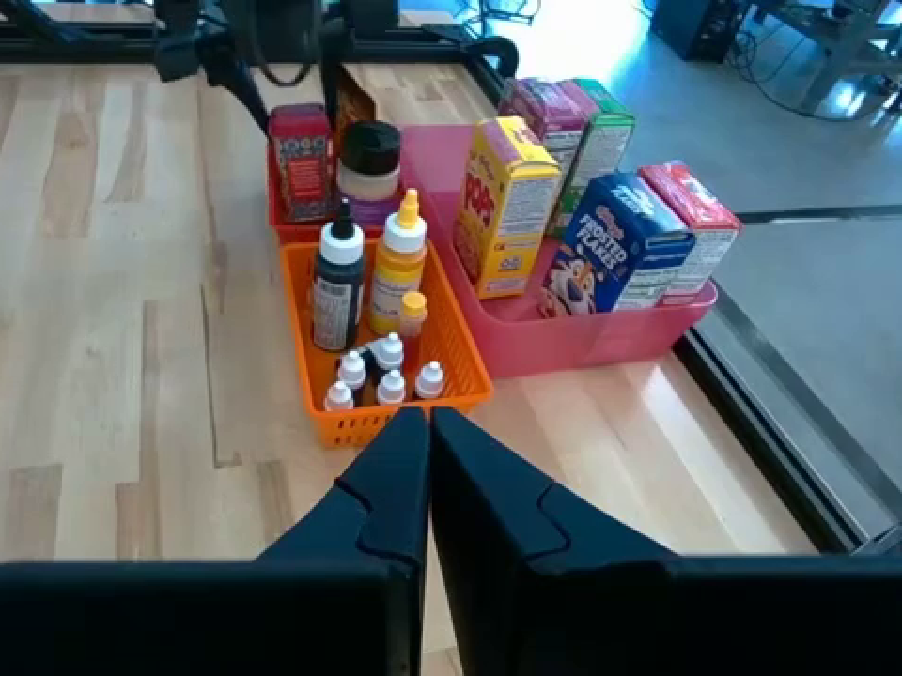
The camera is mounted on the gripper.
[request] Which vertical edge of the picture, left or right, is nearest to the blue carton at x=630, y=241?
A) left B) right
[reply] B) right
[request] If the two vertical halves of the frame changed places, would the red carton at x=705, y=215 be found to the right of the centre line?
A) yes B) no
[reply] B) no
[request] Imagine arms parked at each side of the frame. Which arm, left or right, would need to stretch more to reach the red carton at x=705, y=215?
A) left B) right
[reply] A) left
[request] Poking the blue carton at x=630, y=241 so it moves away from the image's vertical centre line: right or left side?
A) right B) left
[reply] B) left
